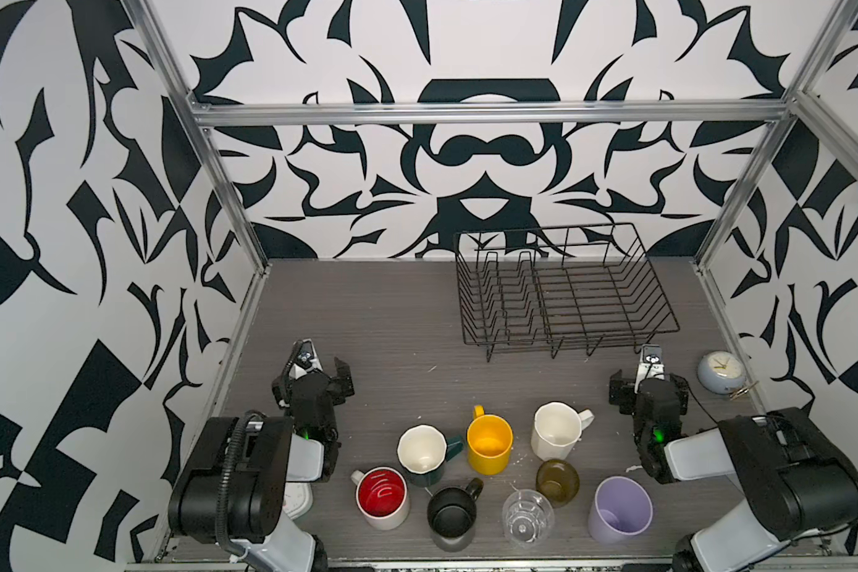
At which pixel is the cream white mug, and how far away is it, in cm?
(557, 427), 88.8 cm
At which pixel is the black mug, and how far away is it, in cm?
(452, 512), 82.7 cm
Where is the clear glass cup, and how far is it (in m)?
(529, 515), 0.830 m
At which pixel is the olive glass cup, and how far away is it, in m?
(558, 481), 0.859 m
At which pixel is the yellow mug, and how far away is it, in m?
(489, 440), 0.902 m
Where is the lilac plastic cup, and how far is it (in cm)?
(624, 509), 79.5 cm
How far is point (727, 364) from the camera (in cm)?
98.8
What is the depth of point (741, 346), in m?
1.119
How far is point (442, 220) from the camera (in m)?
1.181
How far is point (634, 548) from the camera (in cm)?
80.0
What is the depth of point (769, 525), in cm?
48.5
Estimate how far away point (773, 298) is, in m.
1.005
